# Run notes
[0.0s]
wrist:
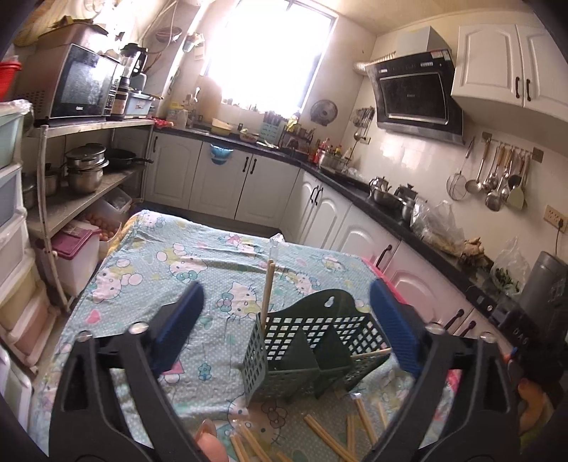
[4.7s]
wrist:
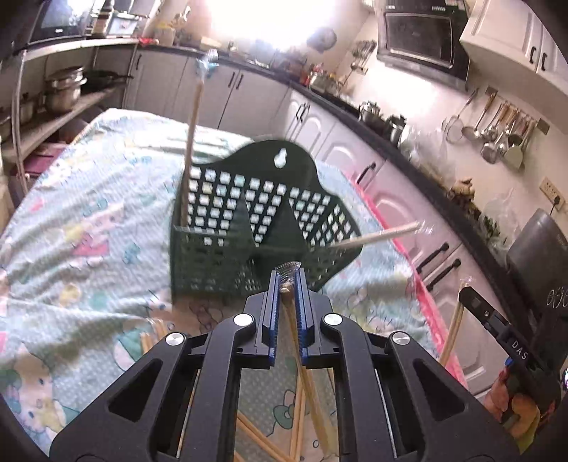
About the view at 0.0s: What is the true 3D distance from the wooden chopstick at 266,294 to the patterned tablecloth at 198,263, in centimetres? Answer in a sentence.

It comes to 29 centimetres.

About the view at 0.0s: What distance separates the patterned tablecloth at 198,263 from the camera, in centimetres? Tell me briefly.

Looks like 45 centimetres.

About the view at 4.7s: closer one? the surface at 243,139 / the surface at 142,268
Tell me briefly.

Going with the surface at 142,268.

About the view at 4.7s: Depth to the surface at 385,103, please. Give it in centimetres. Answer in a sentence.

It's 131 centimetres away.

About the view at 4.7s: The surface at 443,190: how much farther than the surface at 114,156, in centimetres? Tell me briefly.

30 centimetres farther.

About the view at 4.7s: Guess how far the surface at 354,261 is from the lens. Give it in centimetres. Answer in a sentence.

It's about 37 centimetres away.

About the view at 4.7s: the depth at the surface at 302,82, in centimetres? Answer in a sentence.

I'd say 165 centimetres.

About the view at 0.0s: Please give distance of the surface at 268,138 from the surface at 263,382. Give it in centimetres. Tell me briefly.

Looks like 219 centimetres.

